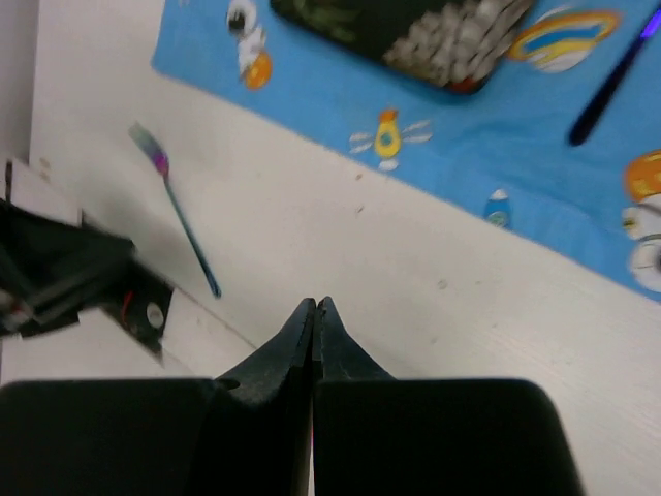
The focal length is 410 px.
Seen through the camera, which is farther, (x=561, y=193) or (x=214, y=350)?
(x=214, y=350)

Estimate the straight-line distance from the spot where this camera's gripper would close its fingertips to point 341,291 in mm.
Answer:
203

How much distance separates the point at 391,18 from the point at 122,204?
15.07 inches

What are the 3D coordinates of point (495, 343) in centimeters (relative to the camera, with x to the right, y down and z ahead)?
(11.7, 6.6, 29.1)

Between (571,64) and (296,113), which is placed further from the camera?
(296,113)

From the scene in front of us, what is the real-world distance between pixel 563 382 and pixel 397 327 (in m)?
0.122

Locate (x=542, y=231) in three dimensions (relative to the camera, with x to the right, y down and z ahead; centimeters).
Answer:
(13.5, -1.2, 26.1)

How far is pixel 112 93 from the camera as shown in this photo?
464 mm

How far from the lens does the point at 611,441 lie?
26.3cm

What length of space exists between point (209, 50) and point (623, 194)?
13.93 inches

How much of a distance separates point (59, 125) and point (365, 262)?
472 millimetres

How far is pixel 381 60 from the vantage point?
0.930 ft

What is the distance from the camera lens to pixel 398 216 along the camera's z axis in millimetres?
312

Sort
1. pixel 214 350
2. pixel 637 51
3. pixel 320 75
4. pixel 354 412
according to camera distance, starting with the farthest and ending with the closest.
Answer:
pixel 214 350 → pixel 320 75 → pixel 637 51 → pixel 354 412

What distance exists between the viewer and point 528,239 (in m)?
0.267

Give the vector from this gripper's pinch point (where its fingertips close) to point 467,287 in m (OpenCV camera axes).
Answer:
(0.103, 0.007, 0.145)

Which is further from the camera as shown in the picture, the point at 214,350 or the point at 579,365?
the point at 214,350

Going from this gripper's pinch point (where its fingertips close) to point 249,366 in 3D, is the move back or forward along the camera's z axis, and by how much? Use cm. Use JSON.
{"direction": "back", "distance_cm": 6.5}

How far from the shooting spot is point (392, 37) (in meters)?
0.272

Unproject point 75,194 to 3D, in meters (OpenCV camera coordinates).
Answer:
(-0.345, -0.076, 0.543)

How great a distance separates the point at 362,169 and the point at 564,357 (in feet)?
0.637

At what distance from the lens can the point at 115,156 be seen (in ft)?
1.585

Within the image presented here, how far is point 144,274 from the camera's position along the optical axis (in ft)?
1.602

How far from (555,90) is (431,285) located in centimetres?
15.1

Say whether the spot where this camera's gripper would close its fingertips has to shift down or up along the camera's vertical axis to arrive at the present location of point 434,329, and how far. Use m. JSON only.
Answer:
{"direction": "down", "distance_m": 0.041}

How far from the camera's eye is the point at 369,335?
0.345 metres

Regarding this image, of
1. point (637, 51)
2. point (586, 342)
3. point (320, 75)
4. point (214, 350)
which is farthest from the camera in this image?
point (214, 350)
